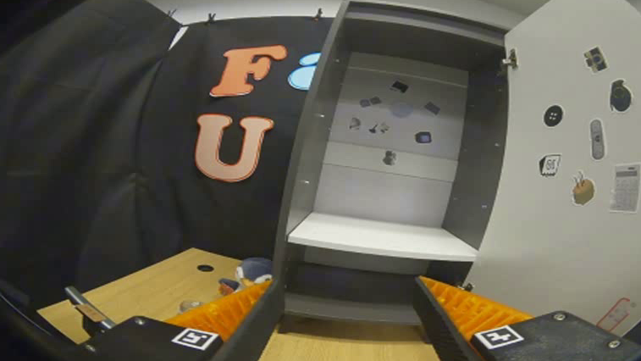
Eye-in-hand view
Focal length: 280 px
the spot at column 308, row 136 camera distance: 18.4 inches.
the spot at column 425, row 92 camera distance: 28.4 inches.
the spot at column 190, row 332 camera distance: 2.9 inches.
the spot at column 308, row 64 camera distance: 34.8 inches.
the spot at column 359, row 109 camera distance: 29.2 inches.
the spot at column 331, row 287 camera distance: 24.4 inches.
